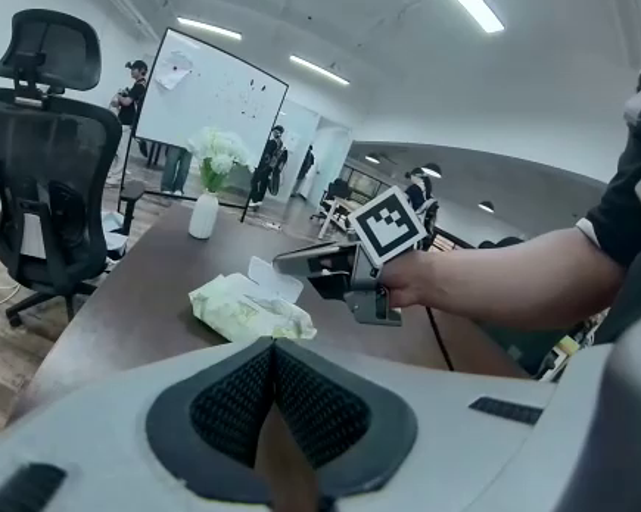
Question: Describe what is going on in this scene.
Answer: In an office-like room, a person's arm reaches in from the right, holding a gripper device with a black-and-white square marker on it. A soft light-green package and a vase of white flowers are on a brown table. Behind it are an office chair, a large whiteboard and several people.

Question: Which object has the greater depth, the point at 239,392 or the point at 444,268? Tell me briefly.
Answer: I think the point at 444,268.

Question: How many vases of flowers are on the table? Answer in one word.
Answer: One

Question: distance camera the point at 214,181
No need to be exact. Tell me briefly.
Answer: 46 centimetres or so.

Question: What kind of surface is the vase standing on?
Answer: The vase is standing on a brown tabletop.

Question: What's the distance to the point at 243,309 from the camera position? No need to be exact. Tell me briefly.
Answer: About 30 centimetres from the camera.

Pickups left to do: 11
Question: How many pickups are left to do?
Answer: There are 11 pickups left to do.

